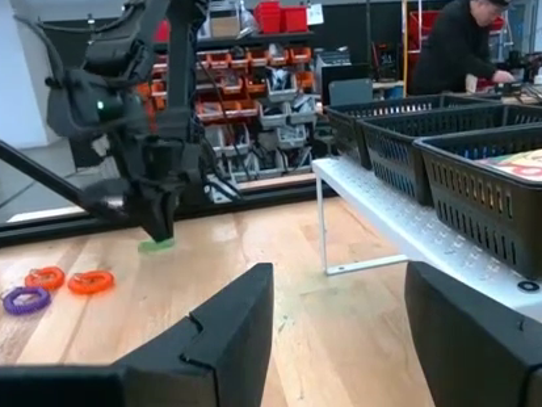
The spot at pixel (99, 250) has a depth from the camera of 662 millimeters.
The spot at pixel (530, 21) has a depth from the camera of 4531 millimeters.
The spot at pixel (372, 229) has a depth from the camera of 623 millimeters.
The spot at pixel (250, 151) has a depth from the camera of 2407 millimeters.
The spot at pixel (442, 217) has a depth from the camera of 265 millimeters.
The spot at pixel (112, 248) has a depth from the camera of 661 millimeters.
